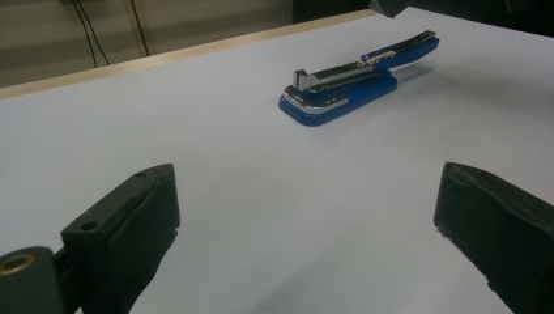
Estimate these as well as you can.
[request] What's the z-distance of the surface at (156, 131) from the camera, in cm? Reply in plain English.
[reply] The surface at (156, 131) sits about 26 centimeters away.
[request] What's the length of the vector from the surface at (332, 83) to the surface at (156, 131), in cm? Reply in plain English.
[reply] approx 17 centimeters
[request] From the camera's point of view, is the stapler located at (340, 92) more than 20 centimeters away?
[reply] yes
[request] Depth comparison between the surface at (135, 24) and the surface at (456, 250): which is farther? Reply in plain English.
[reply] Looks like the surface at (135, 24).
